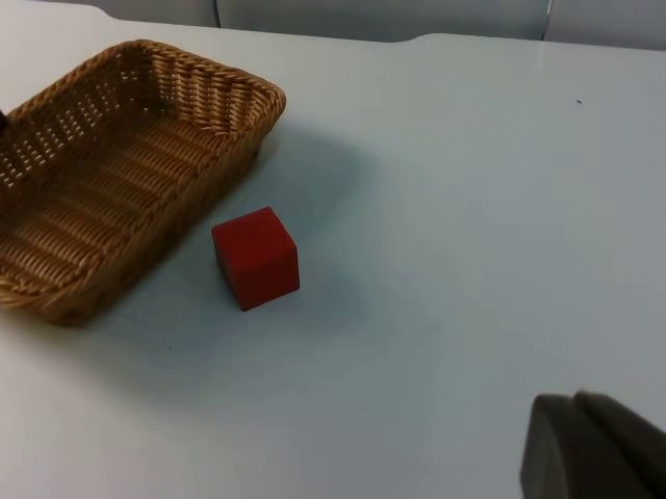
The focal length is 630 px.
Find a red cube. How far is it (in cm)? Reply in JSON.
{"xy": [255, 248], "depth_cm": 46.0}
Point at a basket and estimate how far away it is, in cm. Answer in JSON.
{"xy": [117, 158], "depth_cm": 60.4}
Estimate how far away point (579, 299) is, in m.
0.499
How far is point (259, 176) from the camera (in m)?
0.596
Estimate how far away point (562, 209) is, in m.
0.569
